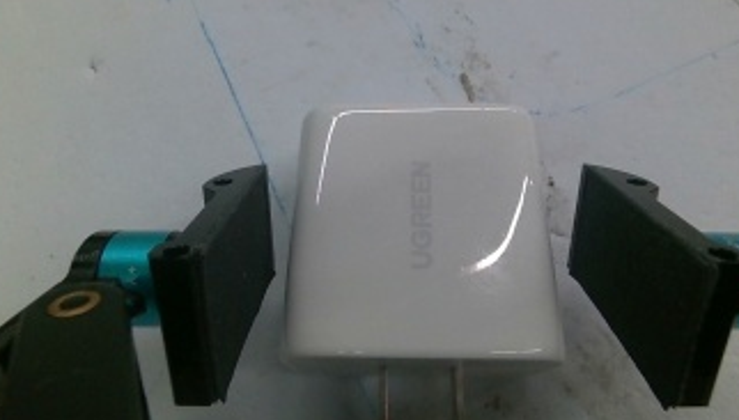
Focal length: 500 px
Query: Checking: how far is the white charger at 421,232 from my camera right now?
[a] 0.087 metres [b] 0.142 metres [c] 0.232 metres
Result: [a] 0.087 metres
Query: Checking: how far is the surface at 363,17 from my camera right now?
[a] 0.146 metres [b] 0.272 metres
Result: [a] 0.146 metres
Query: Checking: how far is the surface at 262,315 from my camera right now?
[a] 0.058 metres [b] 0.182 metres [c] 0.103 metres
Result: [c] 0.103 metres
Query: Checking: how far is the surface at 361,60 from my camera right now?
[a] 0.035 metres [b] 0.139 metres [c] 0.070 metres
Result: [b] 0.139 metres
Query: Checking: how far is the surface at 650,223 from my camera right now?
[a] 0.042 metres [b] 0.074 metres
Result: [b] 0.074 metres
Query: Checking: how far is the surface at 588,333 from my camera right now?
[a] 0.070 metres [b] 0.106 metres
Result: [b] 0.106 metres
